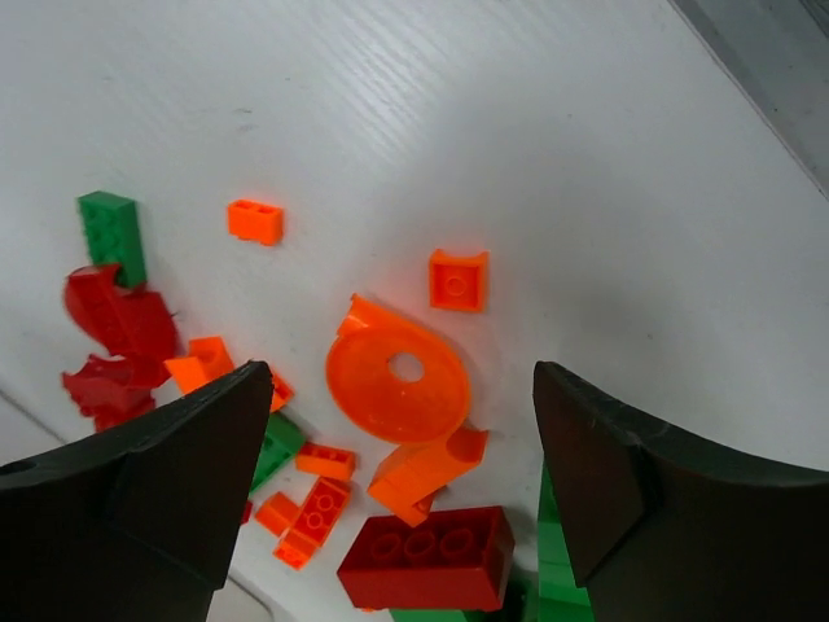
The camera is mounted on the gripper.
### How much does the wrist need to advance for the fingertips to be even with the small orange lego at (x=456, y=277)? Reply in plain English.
Still 2.0 cm.

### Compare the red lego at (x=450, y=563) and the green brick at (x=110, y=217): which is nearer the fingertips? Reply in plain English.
The red lego is nearer.

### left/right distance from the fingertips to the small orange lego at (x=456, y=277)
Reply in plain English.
Should be 1.7 cm right.

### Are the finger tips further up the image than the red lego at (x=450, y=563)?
Yes.

